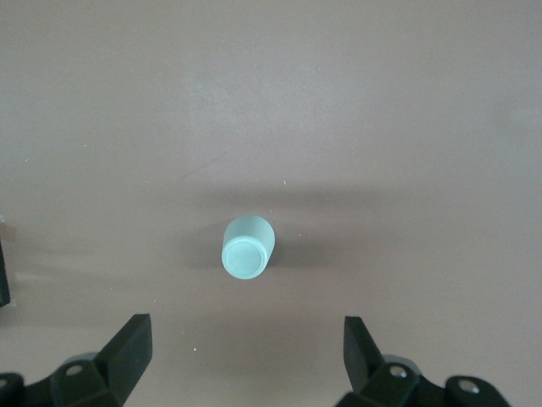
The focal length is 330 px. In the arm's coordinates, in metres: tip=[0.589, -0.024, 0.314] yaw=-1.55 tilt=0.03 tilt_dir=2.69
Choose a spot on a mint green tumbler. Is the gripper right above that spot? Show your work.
Mint green tumbler: at (249, 235)
Spot straight below the gripper: (266, 214)
Gap right in the picture ≈ -0.020 m
Gap up in the picture ≈ -0.014 m
Picture right, in the arm's axes = (cos(yaw), sin(yaw)) = (cos(-1.55), sin(-1.55)) = (0.021, -1.000)
Picture up, in the arm's axes = (-sin(yaw), cos(yaw)) = (1.000, 0.021)
Move = gap right * picture right + gap up * picture up = -0.020 * (0.021, -1.000) + (-0.014) * (1.000, 0.021) = (-0.014, 0.020) m
New position = tip + move = (0.589, -0.024) + (-0.014, 0.020) = (0.575, -0.004) m
Distance to move = sqrt((-0.014)^2 + 0.020^2) = 0.024 m
Lined up (within 0.02 m)? 0.024 >= 0.02, so no
